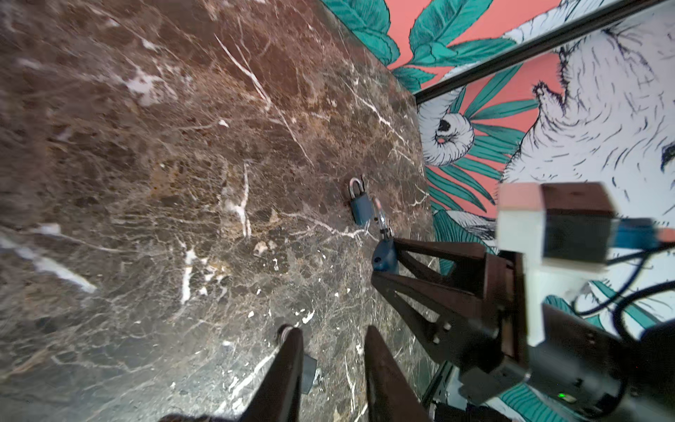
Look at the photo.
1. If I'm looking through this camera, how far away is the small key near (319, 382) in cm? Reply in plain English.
It's roughly 28.1 centimeters from the lens.
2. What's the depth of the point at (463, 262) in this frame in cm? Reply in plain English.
Around 19.8 centimeters.
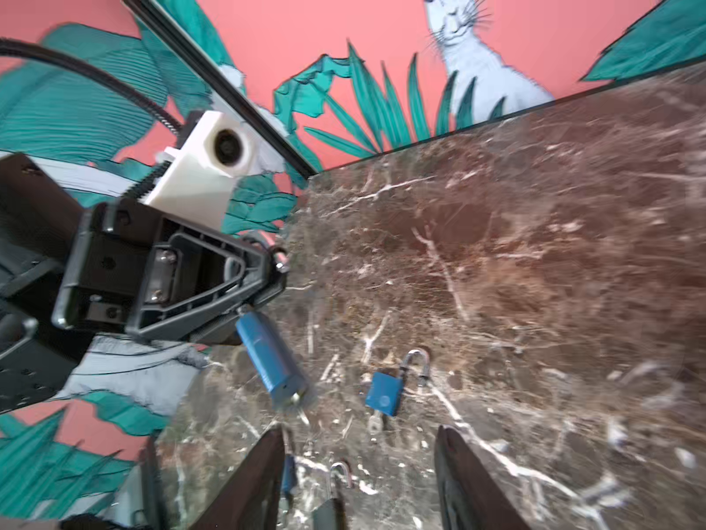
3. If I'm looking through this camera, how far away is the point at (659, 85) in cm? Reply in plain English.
It's roughly 29.0 centimeters from the lens.
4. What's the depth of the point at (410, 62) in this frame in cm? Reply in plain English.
Around 46.3 centimeters.
